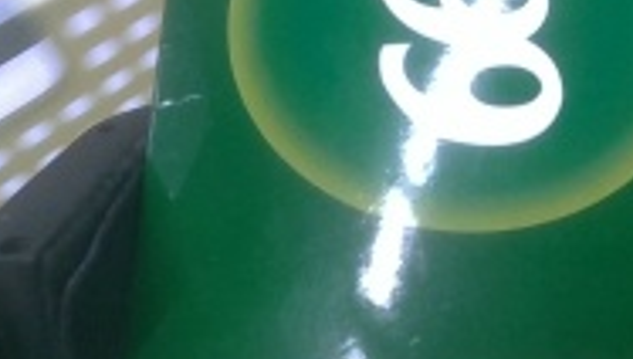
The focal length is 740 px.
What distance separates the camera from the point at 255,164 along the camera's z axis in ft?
0.243

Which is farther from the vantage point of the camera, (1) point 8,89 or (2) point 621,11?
(1) point 8,89

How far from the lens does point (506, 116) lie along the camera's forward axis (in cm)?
7.3

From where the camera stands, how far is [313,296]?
7.0cm

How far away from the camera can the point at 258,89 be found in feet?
0.248

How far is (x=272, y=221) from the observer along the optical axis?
2.85 inches

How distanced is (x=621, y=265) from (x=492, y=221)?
0.50 inches

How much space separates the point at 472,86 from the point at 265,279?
0.091 feet

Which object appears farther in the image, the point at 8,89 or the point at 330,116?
the point at 8,89

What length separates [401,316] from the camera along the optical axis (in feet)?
0.228

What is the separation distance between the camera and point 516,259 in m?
0.069

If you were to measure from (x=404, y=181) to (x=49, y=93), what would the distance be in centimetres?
18.9

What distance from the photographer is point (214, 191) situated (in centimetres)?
7.4

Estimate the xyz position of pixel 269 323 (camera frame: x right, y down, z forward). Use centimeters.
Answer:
(-0.4, 1.3, 7.0)

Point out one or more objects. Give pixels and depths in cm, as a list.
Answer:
- box (475, 82): 7.4 cm

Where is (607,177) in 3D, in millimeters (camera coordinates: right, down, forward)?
(29, 0, 70)

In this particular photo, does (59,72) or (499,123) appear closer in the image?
(499,123)

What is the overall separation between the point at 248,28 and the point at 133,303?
0.030 meters
